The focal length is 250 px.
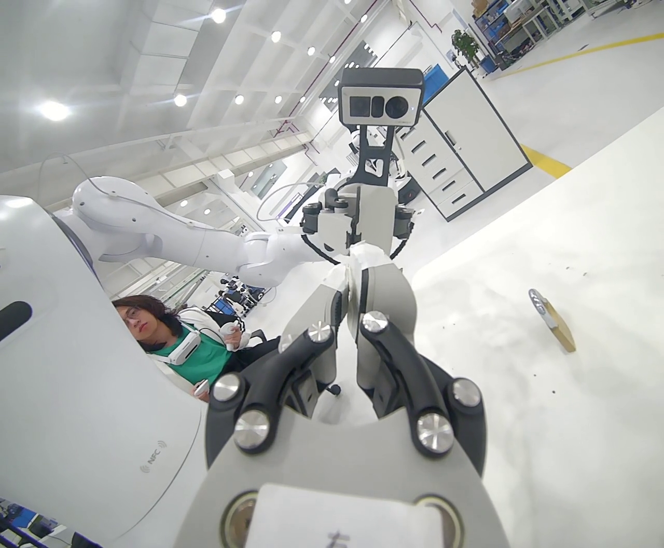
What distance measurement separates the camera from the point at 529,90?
11.538 ft

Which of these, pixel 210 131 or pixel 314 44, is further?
pixel 314 44

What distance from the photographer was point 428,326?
1.344 feet

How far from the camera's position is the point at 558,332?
220 mm

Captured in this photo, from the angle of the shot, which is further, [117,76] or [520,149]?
[117,76]

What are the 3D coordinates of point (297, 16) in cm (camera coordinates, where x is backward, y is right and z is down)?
(-412.8, -72.2, -438.4)

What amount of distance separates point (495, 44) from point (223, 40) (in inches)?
199.32

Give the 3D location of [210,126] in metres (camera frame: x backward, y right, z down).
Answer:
(-4.472, -2.376, -2.542)

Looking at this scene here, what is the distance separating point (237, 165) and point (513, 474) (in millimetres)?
5990

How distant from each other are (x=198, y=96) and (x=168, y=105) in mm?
522

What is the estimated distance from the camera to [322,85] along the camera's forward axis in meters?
5.950

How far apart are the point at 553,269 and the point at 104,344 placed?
0.590 metres

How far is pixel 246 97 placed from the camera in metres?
4.741

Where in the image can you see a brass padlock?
(552,322)

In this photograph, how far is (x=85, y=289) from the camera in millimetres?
295

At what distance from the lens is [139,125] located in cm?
326.8

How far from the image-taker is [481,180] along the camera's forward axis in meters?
2.309

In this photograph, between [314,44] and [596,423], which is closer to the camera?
[596,423]
